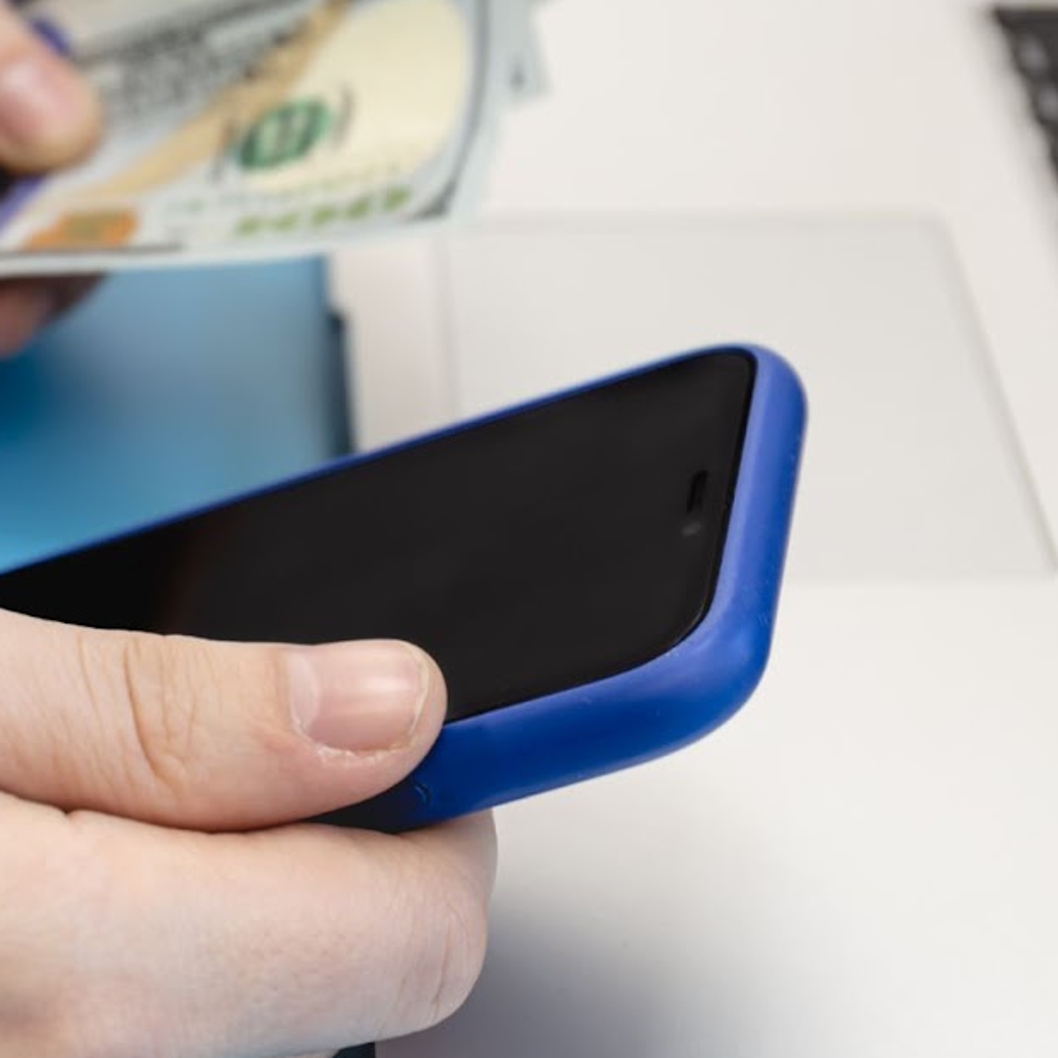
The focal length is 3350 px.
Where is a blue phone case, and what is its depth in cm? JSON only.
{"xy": [655, 684], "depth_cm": 35.1}
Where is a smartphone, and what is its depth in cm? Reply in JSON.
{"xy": [505, 569], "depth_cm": 38.6}
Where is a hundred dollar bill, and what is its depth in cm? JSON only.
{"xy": [172, 178], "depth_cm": 50.6}
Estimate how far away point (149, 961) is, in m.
0.362
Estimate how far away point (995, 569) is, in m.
0.458
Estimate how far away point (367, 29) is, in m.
0.511
